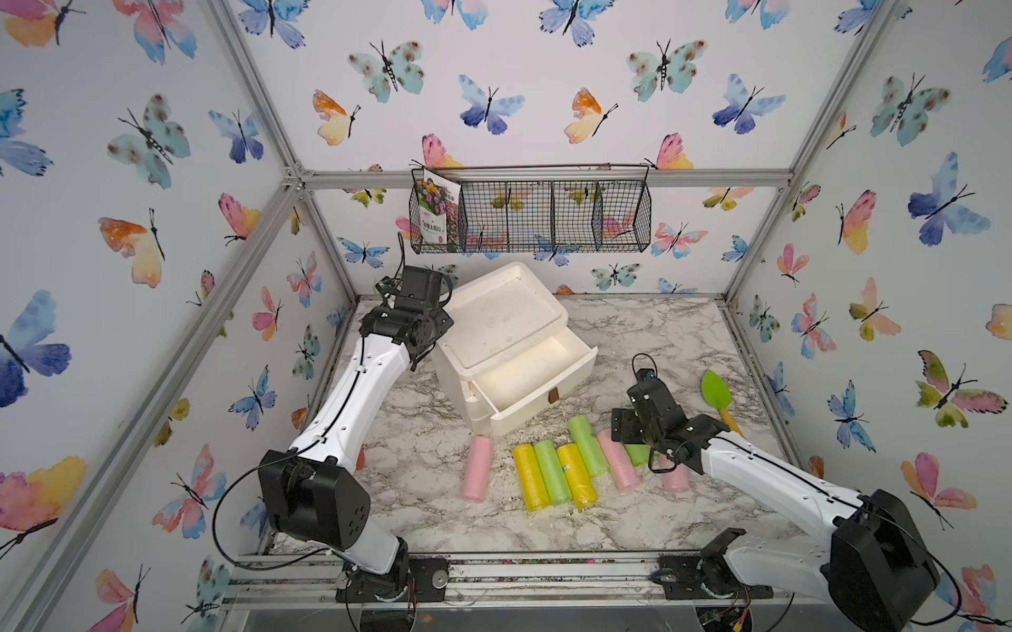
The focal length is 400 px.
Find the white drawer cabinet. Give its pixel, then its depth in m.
(508, 343), 0.812 m
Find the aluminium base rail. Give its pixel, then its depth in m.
(664, 583), 0.743 m
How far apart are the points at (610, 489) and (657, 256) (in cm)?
67.5
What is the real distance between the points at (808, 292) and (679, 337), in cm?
31.9
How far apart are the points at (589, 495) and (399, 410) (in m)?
0.50
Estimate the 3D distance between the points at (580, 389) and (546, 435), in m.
0.16
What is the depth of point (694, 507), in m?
0.84
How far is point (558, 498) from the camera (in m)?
0.82
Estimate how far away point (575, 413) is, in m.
0.98
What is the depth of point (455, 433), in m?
0.95
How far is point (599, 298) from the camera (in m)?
1.24
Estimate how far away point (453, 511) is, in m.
0.84
